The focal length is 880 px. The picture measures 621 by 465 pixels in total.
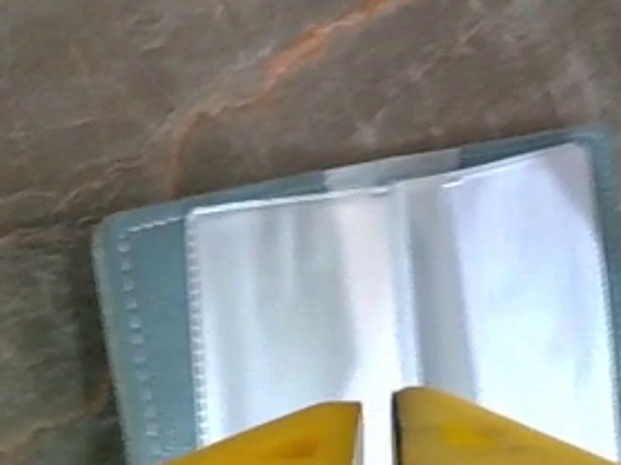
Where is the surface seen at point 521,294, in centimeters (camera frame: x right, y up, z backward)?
(5.2, -1.5, -21.5)

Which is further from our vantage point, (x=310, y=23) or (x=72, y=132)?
(x=310, y=23)

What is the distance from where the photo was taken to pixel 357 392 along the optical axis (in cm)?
18.8

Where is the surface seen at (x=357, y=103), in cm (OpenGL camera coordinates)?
(1.1, 3.0, -19.8)

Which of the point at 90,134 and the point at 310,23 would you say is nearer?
the point at 90,134

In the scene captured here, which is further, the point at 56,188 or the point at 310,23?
the point at 310,23

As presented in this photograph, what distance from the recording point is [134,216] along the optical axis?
162 millimetres

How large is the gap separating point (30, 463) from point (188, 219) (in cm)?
4.9

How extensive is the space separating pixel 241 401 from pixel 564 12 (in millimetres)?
144

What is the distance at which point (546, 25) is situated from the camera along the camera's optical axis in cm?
23.4

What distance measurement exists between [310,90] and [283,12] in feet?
0.059

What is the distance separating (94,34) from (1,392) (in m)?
0.065

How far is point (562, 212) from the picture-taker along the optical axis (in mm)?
224

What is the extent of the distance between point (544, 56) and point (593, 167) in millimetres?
33

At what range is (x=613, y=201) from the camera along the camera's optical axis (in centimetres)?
24.7

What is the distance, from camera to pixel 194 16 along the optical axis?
0.174m

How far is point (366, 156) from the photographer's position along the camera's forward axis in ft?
0.656

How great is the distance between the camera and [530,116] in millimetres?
231

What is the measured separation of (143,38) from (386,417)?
0.106 meters

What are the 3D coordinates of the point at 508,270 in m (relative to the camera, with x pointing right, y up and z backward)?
(0.048, -0.009, -0.212)

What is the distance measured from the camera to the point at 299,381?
0.584ft
